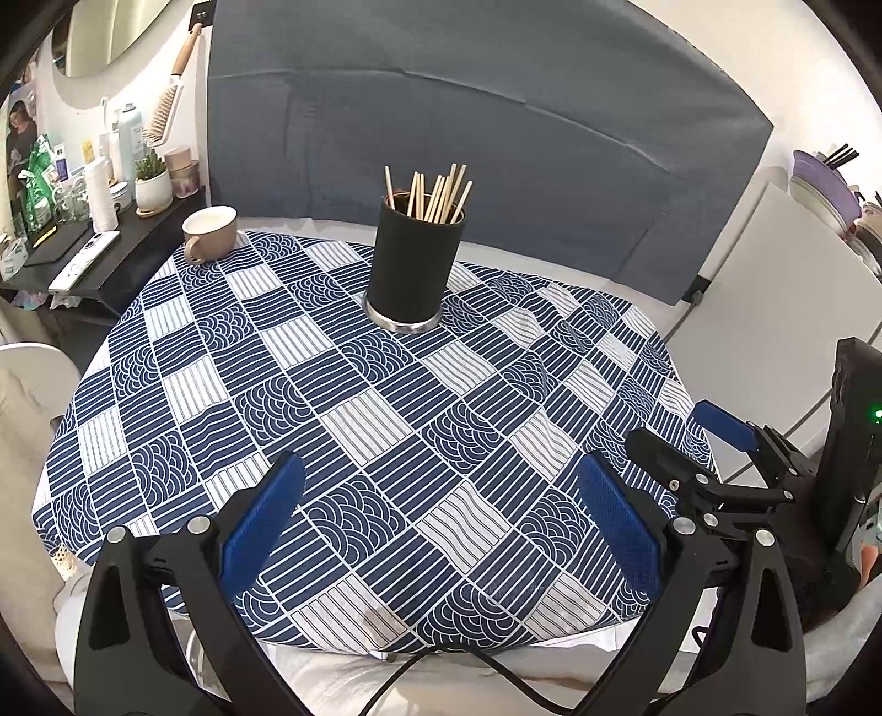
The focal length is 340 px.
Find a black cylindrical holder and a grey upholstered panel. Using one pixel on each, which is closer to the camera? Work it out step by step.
Black cylindrical holder: at (412, 263), depth ≈ 39.0 cm
Grey upholstered panel: at (496, 144), depth ≈ 50.5 cm
Compare the depths: 39.0 < 50.5
Closer to the camera: black cylindrical holder
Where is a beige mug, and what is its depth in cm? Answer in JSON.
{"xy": [210, 233], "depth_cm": 41.6}
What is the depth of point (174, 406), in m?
0.298
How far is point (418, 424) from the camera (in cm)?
37.2
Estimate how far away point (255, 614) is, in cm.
19.6
